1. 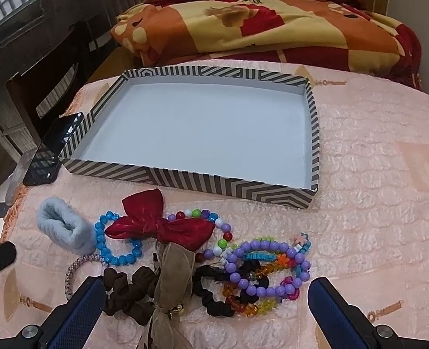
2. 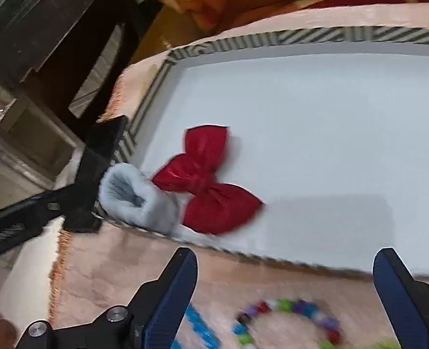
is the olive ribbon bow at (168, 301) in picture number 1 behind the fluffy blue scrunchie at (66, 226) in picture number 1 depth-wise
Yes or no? No.
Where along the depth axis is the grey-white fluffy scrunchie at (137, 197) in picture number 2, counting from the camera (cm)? 26.4
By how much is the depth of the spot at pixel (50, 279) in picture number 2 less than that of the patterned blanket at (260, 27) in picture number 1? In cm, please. 5.5
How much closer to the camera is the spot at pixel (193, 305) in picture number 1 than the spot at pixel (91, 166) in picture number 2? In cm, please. 18.2
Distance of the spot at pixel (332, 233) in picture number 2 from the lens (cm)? 20.4
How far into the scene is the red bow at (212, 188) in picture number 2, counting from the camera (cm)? 25.2
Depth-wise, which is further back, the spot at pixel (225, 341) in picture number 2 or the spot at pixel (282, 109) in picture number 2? spot at pixel (282, 109) in picture number 2
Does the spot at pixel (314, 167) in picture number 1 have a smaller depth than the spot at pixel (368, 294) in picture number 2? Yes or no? No.
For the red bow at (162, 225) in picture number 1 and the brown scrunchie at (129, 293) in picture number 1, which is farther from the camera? red bow
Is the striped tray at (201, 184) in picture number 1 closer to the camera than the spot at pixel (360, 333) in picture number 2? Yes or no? No.
